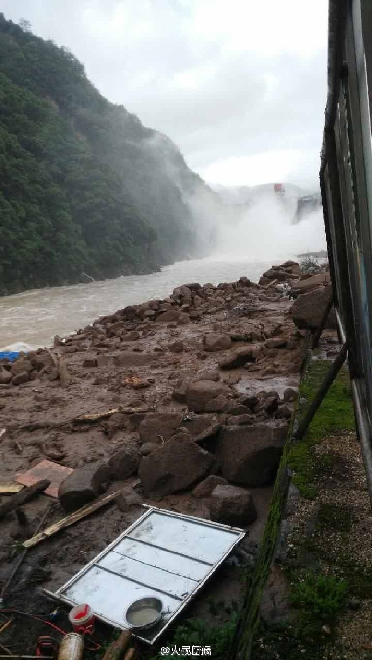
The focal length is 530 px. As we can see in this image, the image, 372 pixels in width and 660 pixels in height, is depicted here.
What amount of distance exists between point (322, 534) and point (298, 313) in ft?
12.8

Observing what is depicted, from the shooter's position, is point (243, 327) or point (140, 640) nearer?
point (140, 640)

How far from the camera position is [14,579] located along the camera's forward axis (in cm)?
301

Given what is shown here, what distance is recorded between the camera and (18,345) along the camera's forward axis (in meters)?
13.2

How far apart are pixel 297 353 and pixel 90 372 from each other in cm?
298

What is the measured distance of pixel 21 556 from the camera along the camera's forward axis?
3.20 meters

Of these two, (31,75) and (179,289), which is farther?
(31,75)

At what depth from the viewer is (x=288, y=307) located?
10.3m

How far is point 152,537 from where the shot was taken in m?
3.01

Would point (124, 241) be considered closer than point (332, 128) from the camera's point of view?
No

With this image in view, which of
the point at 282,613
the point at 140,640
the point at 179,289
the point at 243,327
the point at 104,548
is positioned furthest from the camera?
the point at 179,289

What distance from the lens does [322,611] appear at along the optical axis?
1.79m

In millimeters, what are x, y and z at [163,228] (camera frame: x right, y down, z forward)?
(-2383, -10596, 55125)

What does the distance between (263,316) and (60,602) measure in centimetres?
749

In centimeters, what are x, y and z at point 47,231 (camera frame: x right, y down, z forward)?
(-896, -636, 3434)

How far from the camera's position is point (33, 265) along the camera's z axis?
3136 centimetres

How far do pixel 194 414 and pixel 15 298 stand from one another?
23799 mm

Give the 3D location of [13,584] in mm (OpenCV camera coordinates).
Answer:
(-963, 1422, 2963)

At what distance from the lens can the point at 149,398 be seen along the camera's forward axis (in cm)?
592

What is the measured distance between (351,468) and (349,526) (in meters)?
0.50

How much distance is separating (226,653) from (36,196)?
119 feet

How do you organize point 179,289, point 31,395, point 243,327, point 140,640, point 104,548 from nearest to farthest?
point 140,640 → point 104,548 → point 31,395 → point 243,327 → point 179,289

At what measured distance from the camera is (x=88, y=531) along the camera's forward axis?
3426mm
